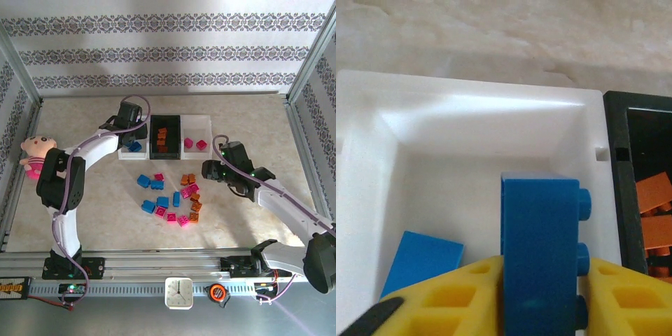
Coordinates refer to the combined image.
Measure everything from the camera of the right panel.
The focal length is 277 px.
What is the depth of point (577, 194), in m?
0.070
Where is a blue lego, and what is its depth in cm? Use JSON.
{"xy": [540, 224], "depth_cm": 7.0}
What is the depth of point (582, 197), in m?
0.074
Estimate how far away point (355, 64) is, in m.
0.197
